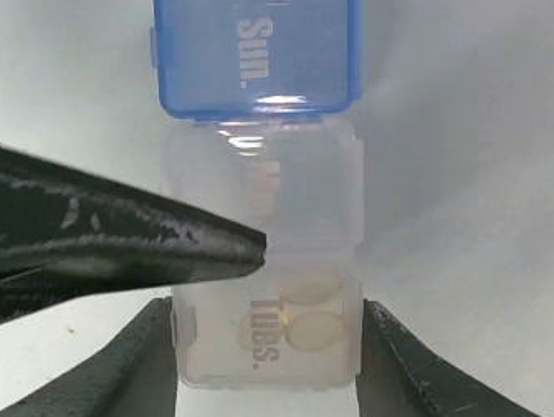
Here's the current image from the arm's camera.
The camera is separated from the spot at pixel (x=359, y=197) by 13.4 cm.
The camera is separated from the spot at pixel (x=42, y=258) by 7.2 cm.
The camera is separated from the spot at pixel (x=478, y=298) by 16.2 cm.
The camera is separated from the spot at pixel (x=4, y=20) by 16.6 cm.
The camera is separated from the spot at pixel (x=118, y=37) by 16.3 cm.
